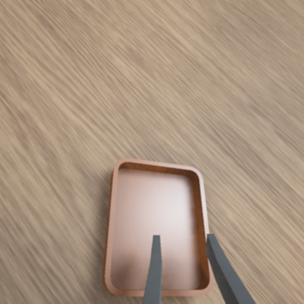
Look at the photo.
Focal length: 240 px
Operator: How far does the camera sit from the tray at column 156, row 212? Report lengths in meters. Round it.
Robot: Close to 0.18 meters.
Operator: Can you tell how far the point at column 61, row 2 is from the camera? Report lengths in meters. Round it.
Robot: 0.27 meters or so.
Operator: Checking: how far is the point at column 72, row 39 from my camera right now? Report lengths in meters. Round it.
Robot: Estimated at 0.25 meters.
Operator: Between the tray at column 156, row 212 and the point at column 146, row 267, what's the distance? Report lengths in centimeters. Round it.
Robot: The distance is about 4 centimeters.
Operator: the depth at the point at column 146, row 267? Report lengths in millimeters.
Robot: It's roughly 163 millimeters from the lens.
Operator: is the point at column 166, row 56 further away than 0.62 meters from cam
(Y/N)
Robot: N
